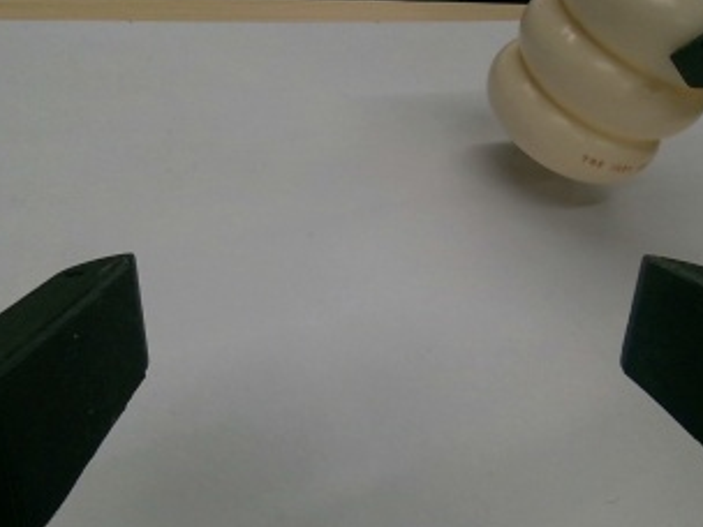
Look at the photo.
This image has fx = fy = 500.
Of the cup at [590, 95] and point [54, 322], is the latter farther from the camera?
Answer:
No.
What distance separates point [431, 507] from the camera? I need it in centimeters. Round it.
Answer:
Around 17 cm.
What is the true 3D distance from the cup at [590, 95] to point [431, 507]? I need it in centimeters. Round it.
Answer:
Around 19 cm.
What's the depth of point [82, 58] in this frame? I need it in centimeters. Round it.
Answer:
Around 30 cm.
farther from camera: point [135, 199] than point [239, 107]?
Answer:
No.
Is the distance from the camera to point [283, 174] smaller than the distance from the camera to point [664, 285]?
Answer:
No.
